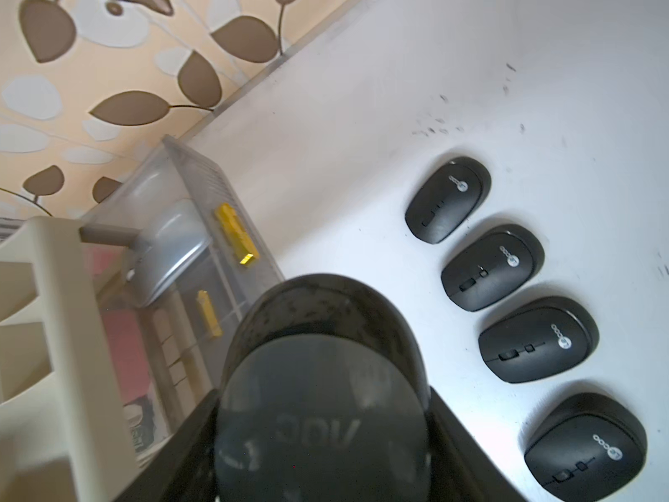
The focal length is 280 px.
(1) Report fingertip-to-black mouse seen at 455,189 range. Give it in cm. Format: JSON
Solution: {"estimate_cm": 27.5}
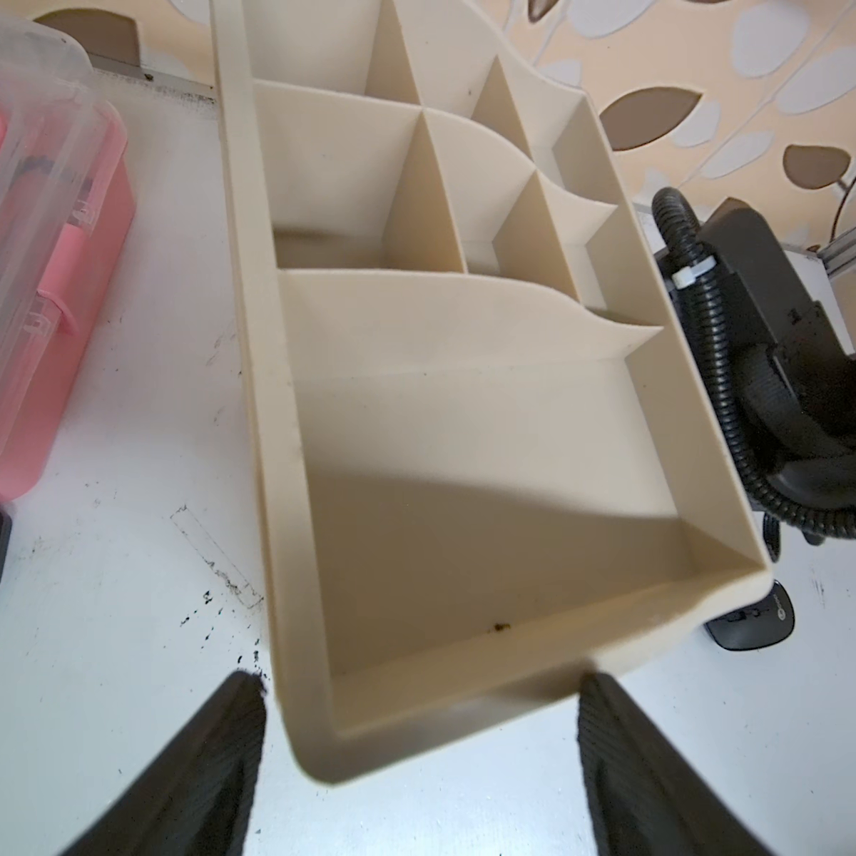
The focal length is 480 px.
(2) Report fingertip-to-beige organizer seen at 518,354 range. Give it in cm. Format: JSON
Solution: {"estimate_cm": 11.0}
